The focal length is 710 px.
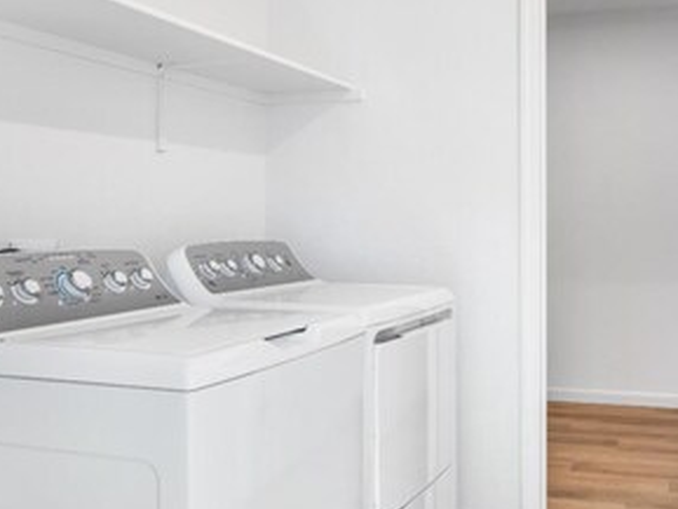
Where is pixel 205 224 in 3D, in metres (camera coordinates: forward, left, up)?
(2.48, 0.42, 0.10)

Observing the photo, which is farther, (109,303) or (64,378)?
(109,303)

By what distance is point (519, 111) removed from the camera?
2.31m

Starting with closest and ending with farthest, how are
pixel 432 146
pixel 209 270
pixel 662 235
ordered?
pixel 209 270 < pixel 432 146 < pixel 662 235

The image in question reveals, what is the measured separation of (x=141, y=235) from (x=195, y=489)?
44.9 inches

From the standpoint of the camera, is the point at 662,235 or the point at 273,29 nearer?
the point at 273,29

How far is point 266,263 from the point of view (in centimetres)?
229

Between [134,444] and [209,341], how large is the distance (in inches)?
8.0

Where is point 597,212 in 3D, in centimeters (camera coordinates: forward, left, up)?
(402, -153, 25)

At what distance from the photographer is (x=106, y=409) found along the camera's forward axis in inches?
49.7

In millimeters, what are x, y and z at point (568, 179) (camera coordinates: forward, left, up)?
(4088, -1382, 450)

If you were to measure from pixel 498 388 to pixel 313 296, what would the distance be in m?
0.79

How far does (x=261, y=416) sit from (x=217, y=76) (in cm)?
138

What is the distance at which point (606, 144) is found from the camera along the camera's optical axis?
3.99m

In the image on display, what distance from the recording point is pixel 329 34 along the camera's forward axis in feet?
8.66

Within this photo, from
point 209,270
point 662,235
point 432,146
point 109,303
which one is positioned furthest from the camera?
point 662,235

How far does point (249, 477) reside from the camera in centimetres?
133

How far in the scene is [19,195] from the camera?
6.10 ft

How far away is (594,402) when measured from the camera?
13.3 feet

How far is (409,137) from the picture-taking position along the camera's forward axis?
252cm

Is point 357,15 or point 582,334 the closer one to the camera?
point 357,15

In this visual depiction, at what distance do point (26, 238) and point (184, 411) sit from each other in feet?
2.88

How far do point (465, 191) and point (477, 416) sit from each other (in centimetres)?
78
